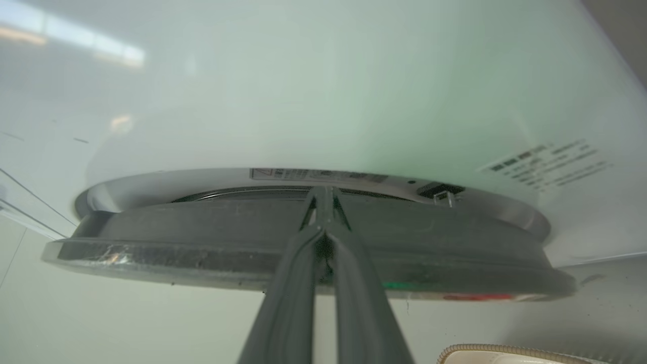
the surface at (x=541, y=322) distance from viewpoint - 0.384 m
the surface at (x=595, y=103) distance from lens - 0.081 m
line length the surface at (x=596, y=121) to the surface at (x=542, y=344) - 0.459 m
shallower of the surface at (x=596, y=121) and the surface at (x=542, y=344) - The surface at (x=596, y=121)
